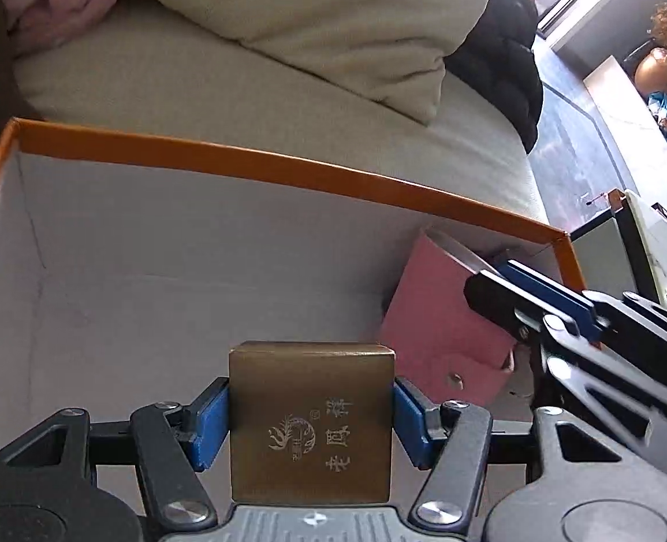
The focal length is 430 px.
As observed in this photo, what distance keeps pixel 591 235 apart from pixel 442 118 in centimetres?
56.6

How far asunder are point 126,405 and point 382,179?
6.60 inches

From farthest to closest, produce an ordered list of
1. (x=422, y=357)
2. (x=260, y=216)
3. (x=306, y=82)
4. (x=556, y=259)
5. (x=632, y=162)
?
(x=632, y=162)
(x=306, y=82)
(x=556, y=259)
(x=422, y=357)
(x=260, y=216)

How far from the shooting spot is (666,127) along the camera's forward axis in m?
1.734

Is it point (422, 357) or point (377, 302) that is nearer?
point (422, 357)

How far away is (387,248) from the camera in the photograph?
23.2 cm

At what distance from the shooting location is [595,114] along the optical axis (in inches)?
81.31

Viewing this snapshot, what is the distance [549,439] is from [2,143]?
0.175m

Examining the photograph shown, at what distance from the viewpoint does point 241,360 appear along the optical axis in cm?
13.0

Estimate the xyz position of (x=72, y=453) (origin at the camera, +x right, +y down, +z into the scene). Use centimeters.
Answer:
(-5.2, 3.6, 6.9)

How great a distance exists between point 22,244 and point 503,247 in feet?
0.834

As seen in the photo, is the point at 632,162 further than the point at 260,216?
Yes

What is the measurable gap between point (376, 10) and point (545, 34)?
8.853 feet

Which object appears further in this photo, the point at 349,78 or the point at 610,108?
the point at 610,108

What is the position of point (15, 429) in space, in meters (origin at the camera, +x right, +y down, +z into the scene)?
(-0.137, 0.068, 0.139)

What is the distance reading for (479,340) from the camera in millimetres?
185

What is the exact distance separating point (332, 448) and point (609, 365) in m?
0.096

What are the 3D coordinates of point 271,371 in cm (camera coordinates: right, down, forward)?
(-1.9, 3.1, 13.1)

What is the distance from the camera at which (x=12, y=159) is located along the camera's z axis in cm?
11.4

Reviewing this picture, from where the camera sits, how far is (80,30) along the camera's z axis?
0.266m

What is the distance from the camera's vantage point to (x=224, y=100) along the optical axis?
0.303 meters

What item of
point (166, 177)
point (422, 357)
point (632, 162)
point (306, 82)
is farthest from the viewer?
point (632, 162)

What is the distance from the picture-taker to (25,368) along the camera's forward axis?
0.547 feet
